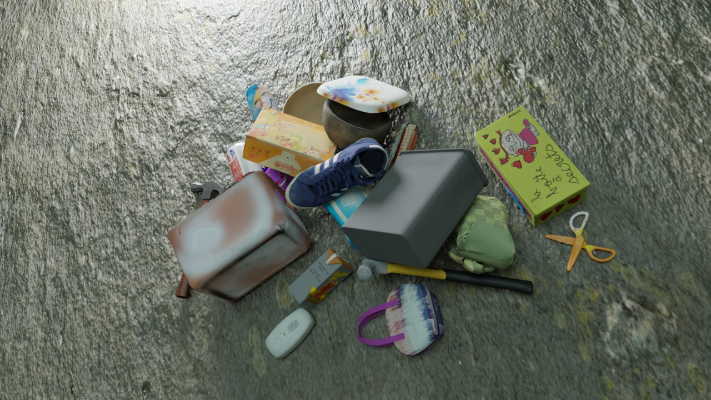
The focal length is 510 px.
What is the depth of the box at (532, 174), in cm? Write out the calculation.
Edges: (495, 120), (567, 210)
Physical size: about 23.0 cm
Size in pixels = sqrt((567 - 495)^2 + (210 - 120)^2) = 115 px
Distance = focal length * physical size / size in pixels = 510 * 23.0 / 115 = 102.0 cm
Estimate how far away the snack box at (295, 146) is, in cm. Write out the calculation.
Edges: (250, 127), (332, 156)
Physical size: about 19.9 cm
Size in pixels = sqrt((332 - 250)^2 + (156 - 127)^2) = 87 px
Distance = focal length * physical size / size in pixels = 510 * 19.9 / 87 = 116.7 cm
